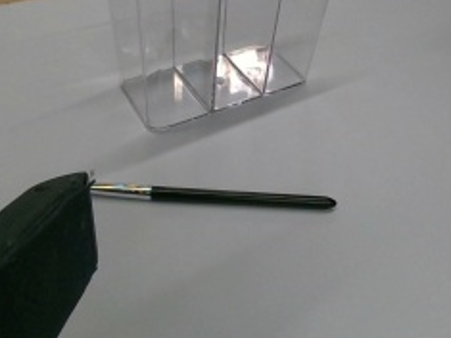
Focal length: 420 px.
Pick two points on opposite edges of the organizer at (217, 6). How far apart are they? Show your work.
Physical span ≈ 13.1 cm
Edge pixels: (114, 32), (319, 32)
Span in the image = 319 − 114 = 205 px
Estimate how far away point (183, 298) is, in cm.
19.2
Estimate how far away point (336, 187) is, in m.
0.246
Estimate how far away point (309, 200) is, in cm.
23.1
